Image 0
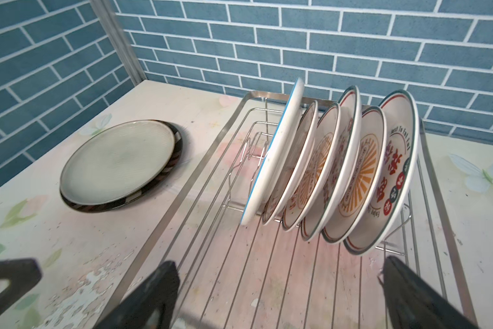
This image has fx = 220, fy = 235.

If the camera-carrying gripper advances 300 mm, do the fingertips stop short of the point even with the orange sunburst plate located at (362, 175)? No
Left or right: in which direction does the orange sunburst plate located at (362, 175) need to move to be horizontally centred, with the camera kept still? left
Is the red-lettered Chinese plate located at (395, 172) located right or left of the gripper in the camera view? right
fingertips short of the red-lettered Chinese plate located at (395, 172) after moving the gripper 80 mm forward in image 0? Yes
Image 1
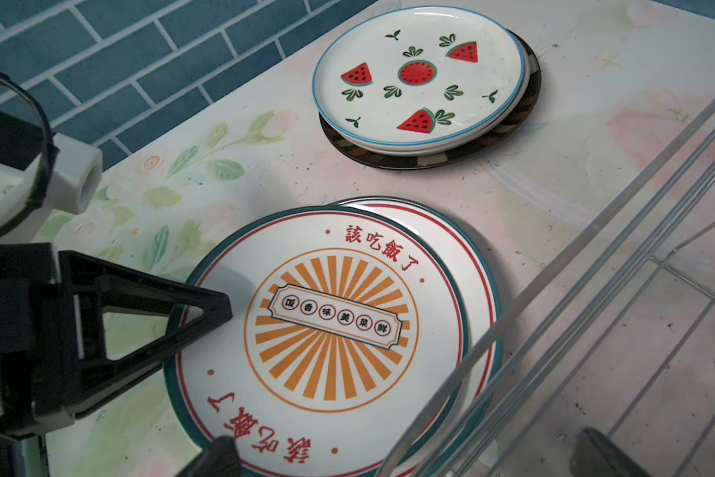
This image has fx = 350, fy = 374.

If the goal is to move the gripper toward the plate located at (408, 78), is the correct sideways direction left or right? right
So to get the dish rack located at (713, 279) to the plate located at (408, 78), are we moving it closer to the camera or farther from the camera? farther
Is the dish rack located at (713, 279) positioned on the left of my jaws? No
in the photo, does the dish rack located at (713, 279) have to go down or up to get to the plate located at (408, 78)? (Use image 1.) up
